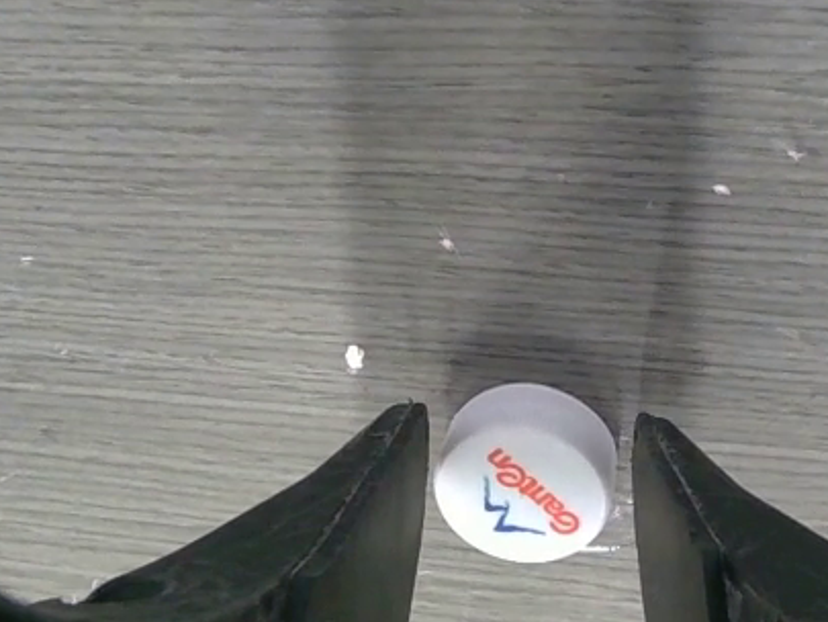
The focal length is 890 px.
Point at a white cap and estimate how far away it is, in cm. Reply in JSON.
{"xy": [528, 449], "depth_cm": 14.7}
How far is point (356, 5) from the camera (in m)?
0.129
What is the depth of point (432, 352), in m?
0.156
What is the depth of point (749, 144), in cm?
13.2
